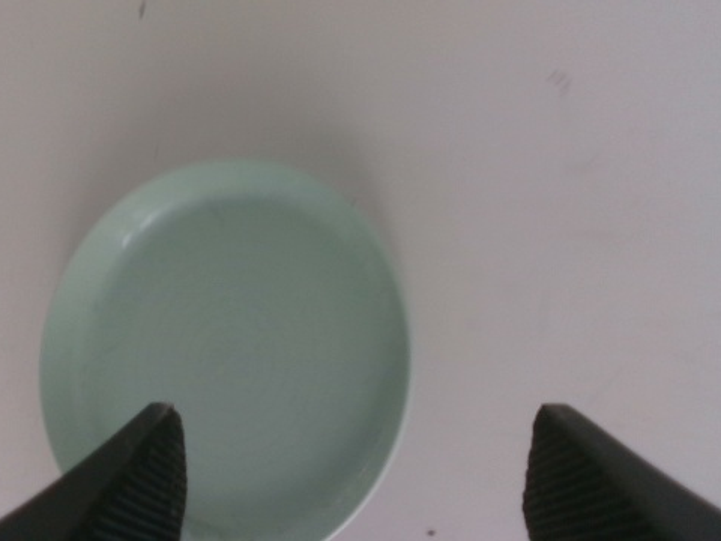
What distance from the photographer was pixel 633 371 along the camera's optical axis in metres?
0.289

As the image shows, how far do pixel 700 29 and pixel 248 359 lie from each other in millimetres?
245

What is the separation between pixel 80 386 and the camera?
13.02 inches

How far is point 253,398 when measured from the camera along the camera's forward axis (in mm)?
313

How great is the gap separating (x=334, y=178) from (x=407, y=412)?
115mm

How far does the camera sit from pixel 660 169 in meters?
0.299

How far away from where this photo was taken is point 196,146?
0.345 metres

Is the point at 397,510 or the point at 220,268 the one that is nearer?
the point at 397,510

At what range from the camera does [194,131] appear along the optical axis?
1.135ft

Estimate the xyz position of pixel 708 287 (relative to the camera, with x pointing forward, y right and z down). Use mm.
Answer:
(289, 141, 7)

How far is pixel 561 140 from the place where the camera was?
0.309 meters

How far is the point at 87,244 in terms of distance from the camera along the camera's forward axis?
327mm

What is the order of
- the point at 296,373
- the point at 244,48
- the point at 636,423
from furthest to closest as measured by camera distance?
the point at 244,48, the point at 296,373, the point at 636,423

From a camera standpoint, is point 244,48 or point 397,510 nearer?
point 397,510

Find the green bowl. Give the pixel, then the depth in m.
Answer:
(227, 346), 0.319 m

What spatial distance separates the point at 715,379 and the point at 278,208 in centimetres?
20.0

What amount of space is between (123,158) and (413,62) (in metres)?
0.158

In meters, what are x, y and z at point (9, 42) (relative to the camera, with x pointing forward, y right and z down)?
(0.378, -0.201, -0.130)
